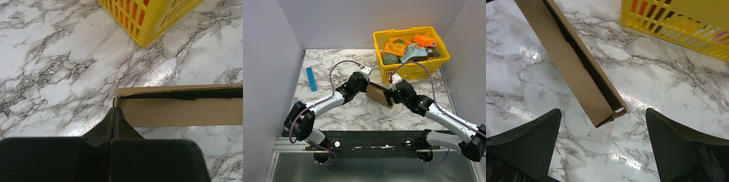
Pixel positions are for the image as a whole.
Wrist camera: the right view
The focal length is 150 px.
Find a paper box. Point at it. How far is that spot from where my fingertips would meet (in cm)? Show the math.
Where the fingertips would meet: at (602, 111), depth ≈ 14.9 cm
Paper box: at (567, 64), depth ≈ 18.4 cm
Ahead = object depth - fingertip depth = 18.4 - 14.9 = 3.5 cm
Right of the fingertips ≈ -4.4 cm
Down from the fingertips ≈ -5.3 cm
Total distance = √(ahead² + right² + down²) = √(3.5² + (-4.4)² + (-5.3)²) = 7.7 cm
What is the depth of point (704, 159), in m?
0.06
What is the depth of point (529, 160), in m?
0.09
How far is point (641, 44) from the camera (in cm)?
33.2
